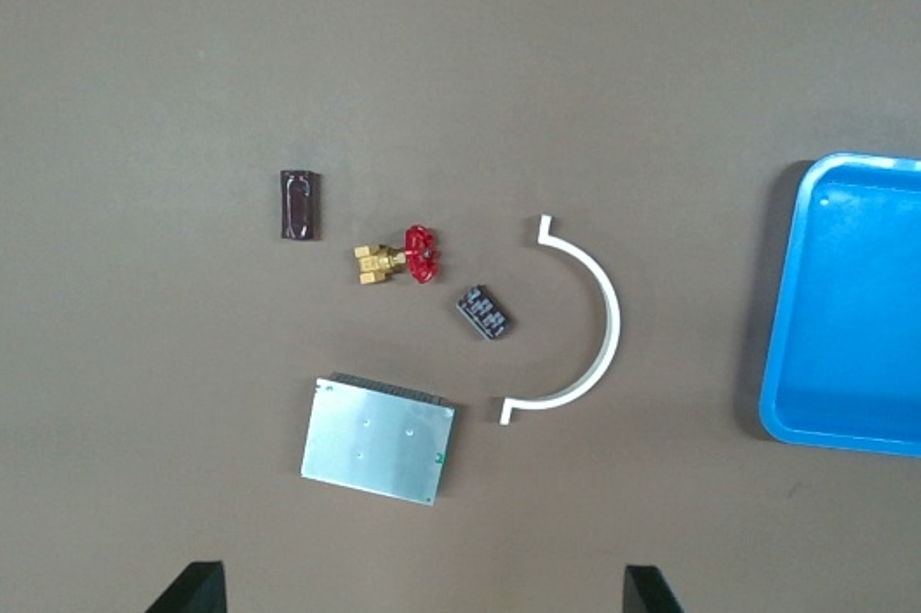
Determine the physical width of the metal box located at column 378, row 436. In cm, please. Something like 13.0cm.
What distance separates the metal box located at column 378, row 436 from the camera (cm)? Maybe 63.2cm.
